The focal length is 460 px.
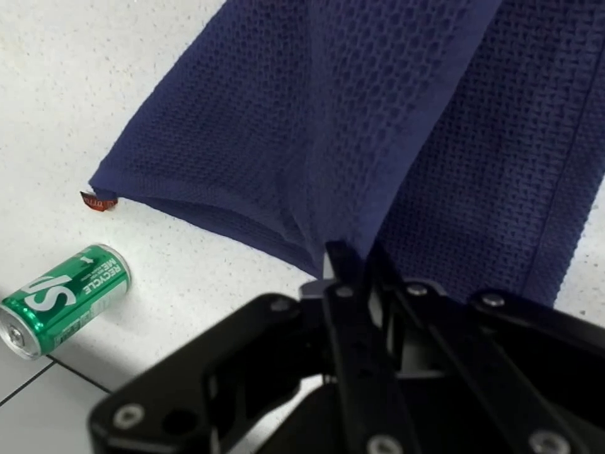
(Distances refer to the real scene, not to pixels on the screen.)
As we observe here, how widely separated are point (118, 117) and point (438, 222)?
249 millimetres

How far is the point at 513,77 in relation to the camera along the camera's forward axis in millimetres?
220

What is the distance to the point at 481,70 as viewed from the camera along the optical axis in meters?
0.224

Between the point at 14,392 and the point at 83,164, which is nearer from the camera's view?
the point at 83,164

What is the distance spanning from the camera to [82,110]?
0.362 meters

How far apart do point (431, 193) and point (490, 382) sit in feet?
0.599

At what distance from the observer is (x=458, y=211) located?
0.256 meters

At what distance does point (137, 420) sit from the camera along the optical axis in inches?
3.19

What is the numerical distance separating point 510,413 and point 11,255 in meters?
0.580

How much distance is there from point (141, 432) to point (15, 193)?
1.550 ft

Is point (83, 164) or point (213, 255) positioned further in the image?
point (83, 164)

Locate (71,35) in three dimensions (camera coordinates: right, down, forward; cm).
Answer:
(-17.4, -14.4, 33.3)

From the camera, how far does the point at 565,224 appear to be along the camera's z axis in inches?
9.40

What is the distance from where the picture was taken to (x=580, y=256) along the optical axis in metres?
0.248

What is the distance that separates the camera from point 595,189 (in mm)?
227

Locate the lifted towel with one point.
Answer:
[367, 138]

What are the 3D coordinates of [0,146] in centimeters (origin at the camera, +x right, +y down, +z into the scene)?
(-29.9, -8.0, 43.5)

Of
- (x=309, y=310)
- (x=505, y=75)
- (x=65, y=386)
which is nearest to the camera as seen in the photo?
(x=309, y=310)
